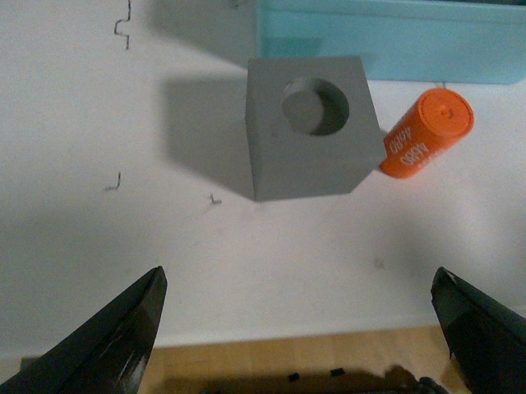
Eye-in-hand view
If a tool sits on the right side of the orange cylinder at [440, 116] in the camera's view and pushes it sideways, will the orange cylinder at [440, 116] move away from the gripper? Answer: No
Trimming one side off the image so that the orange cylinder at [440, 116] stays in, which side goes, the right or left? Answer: Left
